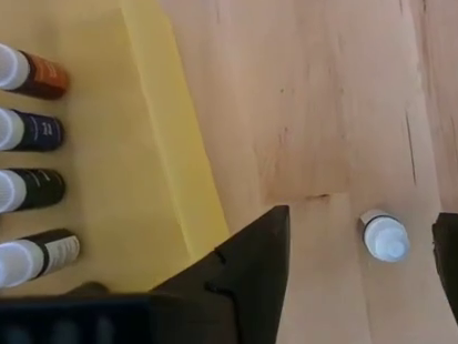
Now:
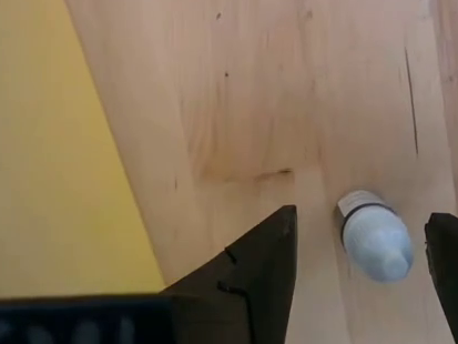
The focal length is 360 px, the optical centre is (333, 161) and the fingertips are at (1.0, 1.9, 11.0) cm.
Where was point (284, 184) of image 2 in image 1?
[322, 204]
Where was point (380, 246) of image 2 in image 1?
[391, 248]
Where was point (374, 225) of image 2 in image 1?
[386, 232]
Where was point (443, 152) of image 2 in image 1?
[433, 182]
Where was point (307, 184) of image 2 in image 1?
[339, 204]
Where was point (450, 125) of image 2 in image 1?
[438, 163]
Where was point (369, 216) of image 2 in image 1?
[382, 224]
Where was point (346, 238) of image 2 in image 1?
[366, 242]
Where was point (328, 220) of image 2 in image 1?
[353, 230]
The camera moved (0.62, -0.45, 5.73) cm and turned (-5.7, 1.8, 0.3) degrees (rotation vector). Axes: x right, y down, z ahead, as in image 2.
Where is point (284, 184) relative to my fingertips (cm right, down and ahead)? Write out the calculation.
Same point in image 1: (322, 204)
Lens distortion: small
Without the rotation = (322, 204) rotated by (5.7, -1.8, -0.3) degrees = (311, 168)
Disparity in x = 311 - 284 = 27 px
Pixels from centre = 311 - 333 = -22 px
Depth = (focal length * move right - pixels from centre * move ahead) / disparity = (360 * 0.62 - (-22) * 5.73) / 27 = (223.2 - (-126.06)) / 27 = 349.26 / 27 = 12.9 cm
Right of the camera = (x - centre x) * depth / focal length = (284 - 333) * 12.9 / 360 = -1.8 cm
Down from the camera = (y - centre y) * depth / focal length = (184 - 161) * 12.9 / 360 = 0.8 cm
Offset = (right, down, depth) - fingertips = (-1.8, 0.8, 12.9) - (1.0, 1.9, 11.0) = (-2.8, -1.1, 1.9) cm
Between the fingers? no
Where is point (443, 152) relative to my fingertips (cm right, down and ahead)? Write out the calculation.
Same point in image 1: (433, 182)
Lens distortion: small
Without the rotation = (433, 182) rotated by (5.7, -1.8, -0.3) degrees = (421, 146)
Disparity in x = 421 - 443 = -22 px
Pixels from centre = 421 - 333 = 88 px
Depth = (focal length * move right - pixels from centre * move ahead) / disparity = (360 * 0.62 - 88 * 5.73) / (-22) = (223.2 - 504.24) / (-22) = -281.04 / (-22) = 12.8 cm
Right of the camera = (x - centre x) * depth / focal length = (443 - 333) * 12.8 / 360 = 3.9 cm
Down from the camera = (y - centre y) * depth / focal length = (152 - 161) * 12.8 / 360 = -0.3 cm
Offset = (right, down, depth) - fingertips = (3.9, -0.3, 12.8) - (1.0, 1.9, 11.0) = (2.9, -2.2, 1.8) cm
Between the fingers? no
